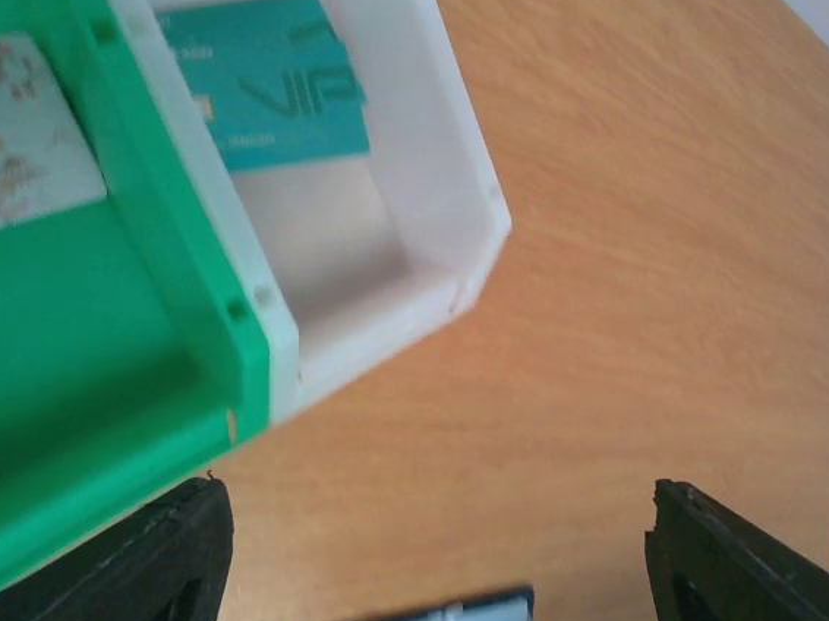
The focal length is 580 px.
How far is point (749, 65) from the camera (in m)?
0.535
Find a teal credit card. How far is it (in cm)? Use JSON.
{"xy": [265, 66], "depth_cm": 24.5}
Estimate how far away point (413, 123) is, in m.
0.260
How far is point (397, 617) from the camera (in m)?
0.310
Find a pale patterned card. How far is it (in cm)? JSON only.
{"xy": [34, 169], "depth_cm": 19.9}
